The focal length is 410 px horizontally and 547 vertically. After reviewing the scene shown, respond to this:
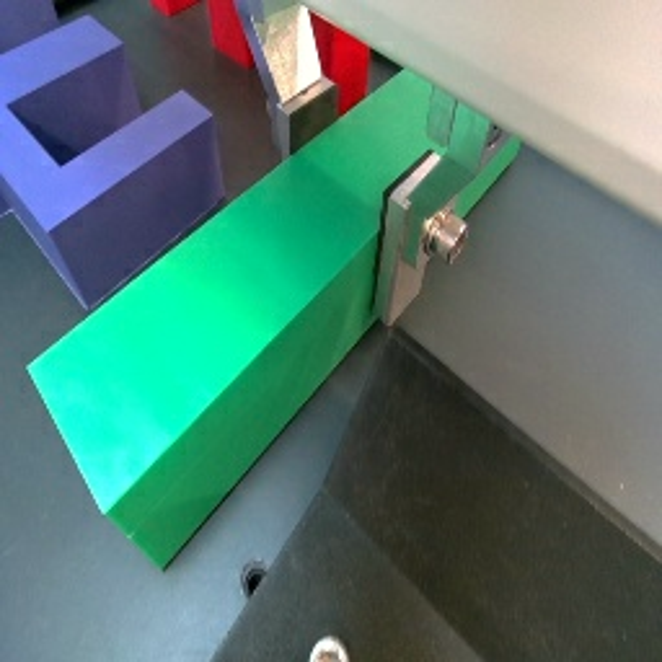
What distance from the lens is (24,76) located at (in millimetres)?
165

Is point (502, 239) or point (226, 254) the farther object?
point (502, 239)

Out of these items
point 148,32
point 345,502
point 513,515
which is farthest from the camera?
point 148,32

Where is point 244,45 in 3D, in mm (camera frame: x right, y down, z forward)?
(-44, -120, 222)

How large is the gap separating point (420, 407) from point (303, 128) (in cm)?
9.2

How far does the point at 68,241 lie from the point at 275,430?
3.25 inches

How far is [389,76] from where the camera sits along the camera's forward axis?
23.0 cm

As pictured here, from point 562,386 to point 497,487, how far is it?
66mm

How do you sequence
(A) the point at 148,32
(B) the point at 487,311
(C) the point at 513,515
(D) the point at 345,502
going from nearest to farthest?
(C) the point at 513,515
(D) the point at 345,502
(B) the point at 487,311
(A) the point at 148,32

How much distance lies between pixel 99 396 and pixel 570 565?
0.370ft

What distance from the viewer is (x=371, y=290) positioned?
5.82 inches

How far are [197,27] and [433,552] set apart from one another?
0.853ft

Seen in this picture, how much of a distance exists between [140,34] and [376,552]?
0.259 meters

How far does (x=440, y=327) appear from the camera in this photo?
151 millimetres

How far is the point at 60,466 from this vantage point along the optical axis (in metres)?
0.122

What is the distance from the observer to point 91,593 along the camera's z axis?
10.7 centimetres

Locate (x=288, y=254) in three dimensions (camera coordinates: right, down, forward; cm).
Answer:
(-1.1, -1.8, 12.5)

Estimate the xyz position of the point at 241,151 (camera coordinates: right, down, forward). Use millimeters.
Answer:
(-39, -66, 195)

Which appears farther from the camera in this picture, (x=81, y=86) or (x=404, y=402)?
(x=81, y=86)

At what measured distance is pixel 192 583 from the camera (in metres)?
0.109

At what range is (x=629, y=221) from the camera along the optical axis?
18.1 centimetres

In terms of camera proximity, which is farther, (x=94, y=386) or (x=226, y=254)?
(x=226, y=254)

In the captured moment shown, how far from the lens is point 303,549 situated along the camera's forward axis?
0.352ft
